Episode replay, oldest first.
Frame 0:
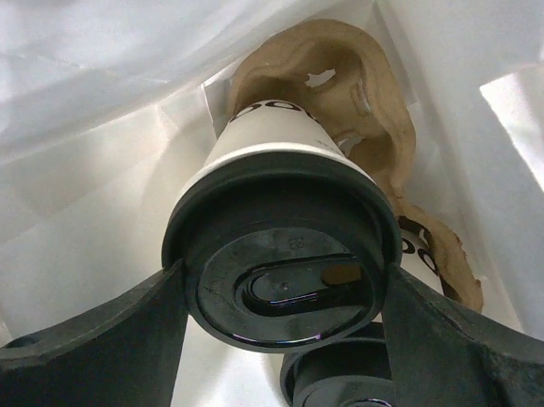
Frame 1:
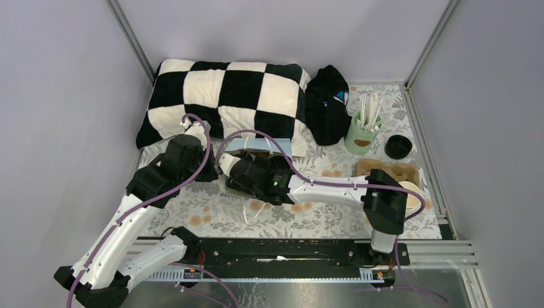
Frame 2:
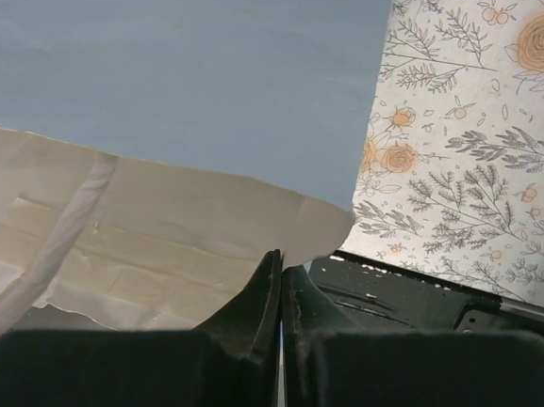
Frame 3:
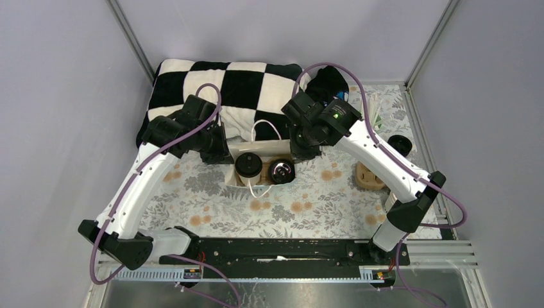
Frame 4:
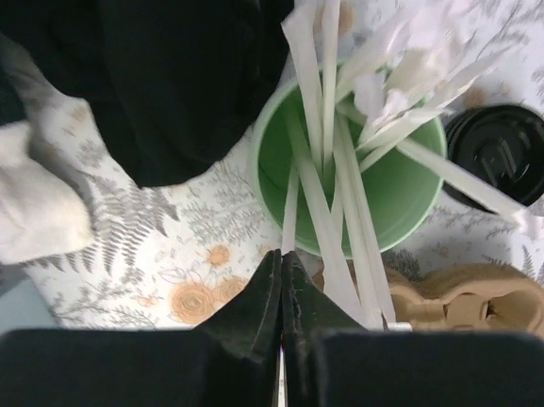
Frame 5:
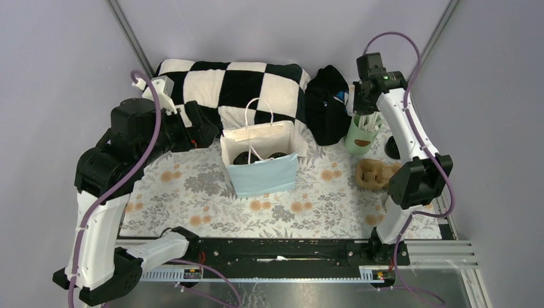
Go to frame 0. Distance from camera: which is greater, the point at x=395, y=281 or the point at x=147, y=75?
Farther: the point at x=147, y=75
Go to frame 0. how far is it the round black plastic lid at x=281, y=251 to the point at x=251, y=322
Roughly 2.8 centimeters in a straight line.
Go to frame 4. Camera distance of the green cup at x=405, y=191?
About 24.5 centimeters from the camera.
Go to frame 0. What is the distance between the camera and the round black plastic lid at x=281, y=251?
It's 12.0 centimeters away.
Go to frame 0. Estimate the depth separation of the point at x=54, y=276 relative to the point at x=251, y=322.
Around 10.2 centimeters deeper.
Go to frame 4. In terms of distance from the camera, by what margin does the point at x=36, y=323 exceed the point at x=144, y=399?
It's 34.5 centimeters deeper.
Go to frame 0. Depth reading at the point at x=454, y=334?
Roughly 7.3 centimeters from the viewpoint.
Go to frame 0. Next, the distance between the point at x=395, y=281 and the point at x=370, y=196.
roughly 2.7 centimeters
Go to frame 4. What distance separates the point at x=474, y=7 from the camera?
About 34.5 centimeters.
